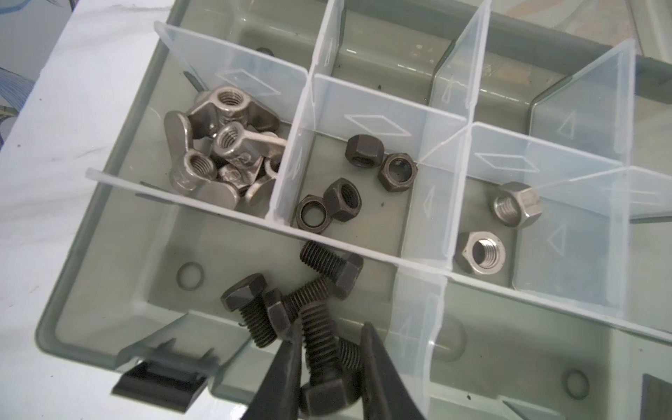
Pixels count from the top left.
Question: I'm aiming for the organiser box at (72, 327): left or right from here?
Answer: left

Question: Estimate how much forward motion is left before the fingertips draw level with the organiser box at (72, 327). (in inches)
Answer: 0.2 inches

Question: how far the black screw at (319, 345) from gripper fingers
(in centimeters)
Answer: 1.5 centimeters

